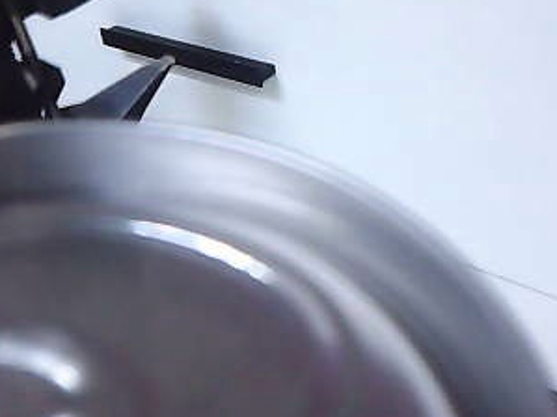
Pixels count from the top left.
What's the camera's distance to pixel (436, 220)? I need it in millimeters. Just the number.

491

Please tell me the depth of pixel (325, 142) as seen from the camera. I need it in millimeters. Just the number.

517

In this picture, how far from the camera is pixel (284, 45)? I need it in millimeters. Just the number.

495

